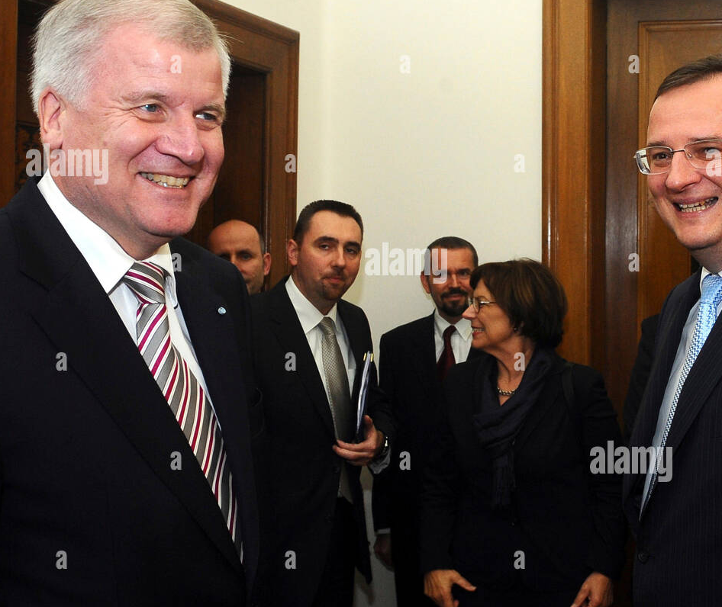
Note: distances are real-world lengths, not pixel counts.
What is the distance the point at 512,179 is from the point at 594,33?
65 centimetres

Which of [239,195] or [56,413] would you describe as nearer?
[56,413]

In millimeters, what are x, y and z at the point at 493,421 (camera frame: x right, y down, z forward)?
(406, 362, 2762)

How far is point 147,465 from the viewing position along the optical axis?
124cm

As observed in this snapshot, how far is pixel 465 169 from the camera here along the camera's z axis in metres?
3.68

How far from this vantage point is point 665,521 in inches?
61.8

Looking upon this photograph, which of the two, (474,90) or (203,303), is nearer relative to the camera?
(203,303)

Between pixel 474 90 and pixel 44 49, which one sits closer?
pixel 44 49

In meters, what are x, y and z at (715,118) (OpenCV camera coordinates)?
(0.66, -0.35, 1.66)

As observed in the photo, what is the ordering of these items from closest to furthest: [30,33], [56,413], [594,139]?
[56,413] < [30,33] < [594,139]

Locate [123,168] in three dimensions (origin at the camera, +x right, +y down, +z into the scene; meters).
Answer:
(-0.34, -0.20, 1.33)

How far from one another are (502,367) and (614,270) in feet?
2.98

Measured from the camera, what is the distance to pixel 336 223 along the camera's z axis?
3249 millimetres

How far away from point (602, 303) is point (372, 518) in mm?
1278

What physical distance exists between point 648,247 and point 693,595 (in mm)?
2274

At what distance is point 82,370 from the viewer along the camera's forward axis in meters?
1.23

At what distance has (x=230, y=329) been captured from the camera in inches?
61.1

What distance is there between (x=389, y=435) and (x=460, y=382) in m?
0.34

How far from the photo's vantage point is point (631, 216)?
360 cm

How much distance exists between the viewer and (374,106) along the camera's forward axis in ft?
12.6

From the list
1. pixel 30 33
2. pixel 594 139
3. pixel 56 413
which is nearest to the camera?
pixel 56 413

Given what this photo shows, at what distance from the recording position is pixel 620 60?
362 cm

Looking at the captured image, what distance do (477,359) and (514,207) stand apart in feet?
2.76
